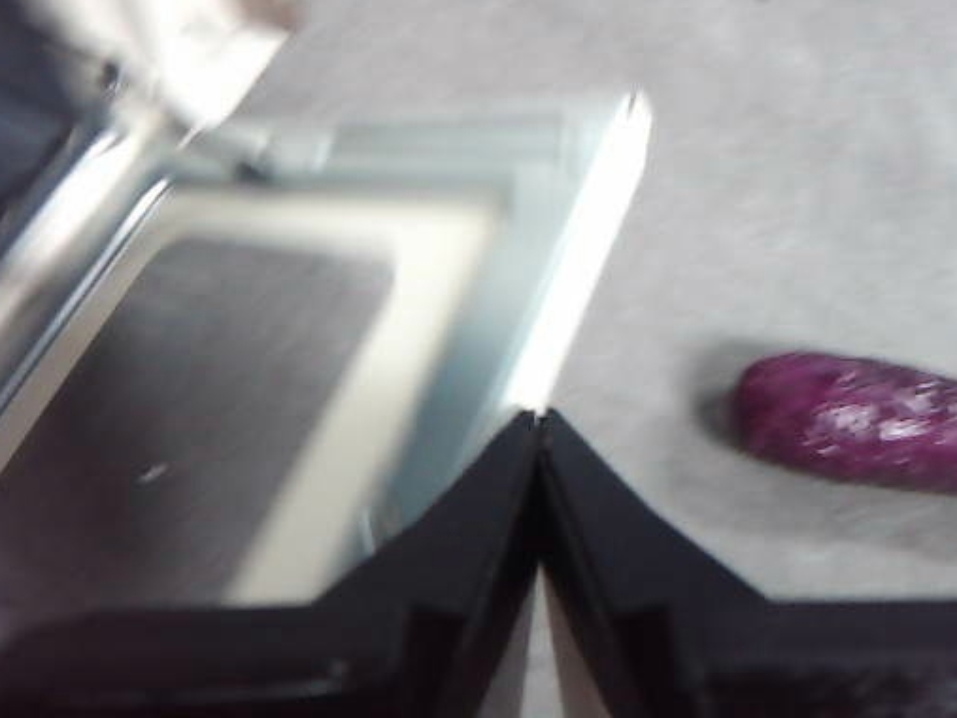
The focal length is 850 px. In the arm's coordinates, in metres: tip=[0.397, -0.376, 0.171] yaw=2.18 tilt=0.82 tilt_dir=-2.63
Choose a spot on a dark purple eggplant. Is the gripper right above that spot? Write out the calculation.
Dark purple eggplant: pixel (856, 420)
Going straight down, the gripper lands at: (493, 583)
Gap right in the picture ≈ 0.107 m
Gap up in the picture ≈ 0.044 m
Picture right, in the arm's axes = (cos(yaw), sin(yaw)) = (cos(2.18), sin(2.18)) = (-0.572, 0.820)
Picture up, in the arm's axes = (-sin(yaw), cos(yaw)) = (-0.820, -0.572)
Move = gap right · picture right + gap up · picture up = 0.107 · (-0.572, 0.820) + 0.044 · (-0.820, -0.572) = (-0.097, 0.063) m
Target = tip + move = (0.397, -0.376) + (-0.097, 0.063) = (0.300, -0.313) m
Length of the move = √((-0.097)² + 0.063²) = 0.116 m
Lined up (within 0.02 m)? 0.116 ≥ 0.02, so no
